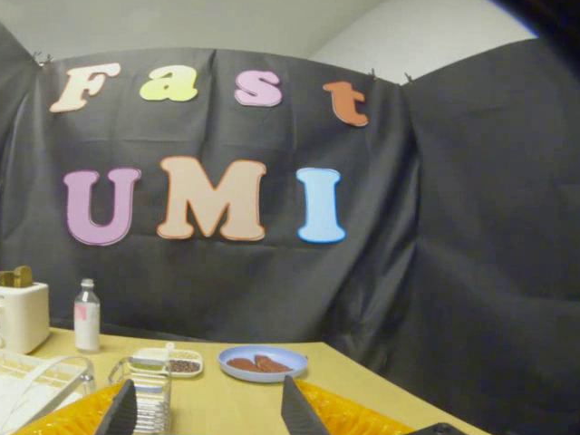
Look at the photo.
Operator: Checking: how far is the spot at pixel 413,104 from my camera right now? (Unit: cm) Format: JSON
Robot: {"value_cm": 123.8}
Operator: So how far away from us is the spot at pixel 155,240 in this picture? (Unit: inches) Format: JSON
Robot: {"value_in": 36.2}
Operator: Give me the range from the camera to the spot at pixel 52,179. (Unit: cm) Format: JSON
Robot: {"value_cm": 83.4}
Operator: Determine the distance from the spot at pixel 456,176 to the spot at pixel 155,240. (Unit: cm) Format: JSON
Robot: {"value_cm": 113.7}
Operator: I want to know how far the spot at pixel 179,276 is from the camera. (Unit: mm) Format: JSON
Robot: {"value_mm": 917}
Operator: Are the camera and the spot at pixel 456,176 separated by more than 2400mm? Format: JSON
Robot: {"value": false}
